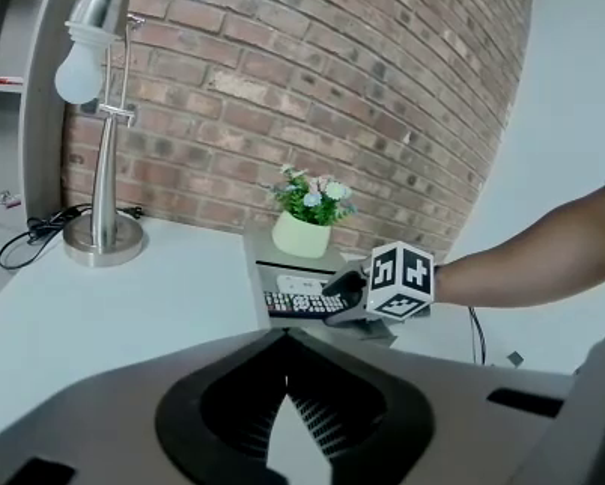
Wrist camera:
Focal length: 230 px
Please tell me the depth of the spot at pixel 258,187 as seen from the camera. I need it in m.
0.538m

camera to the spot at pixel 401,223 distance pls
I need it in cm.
76.5cm

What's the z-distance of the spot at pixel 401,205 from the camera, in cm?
72.3cm

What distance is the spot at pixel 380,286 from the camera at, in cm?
29.6cm

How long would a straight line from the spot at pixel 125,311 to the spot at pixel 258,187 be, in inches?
15.3in

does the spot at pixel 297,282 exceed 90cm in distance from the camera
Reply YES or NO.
NO

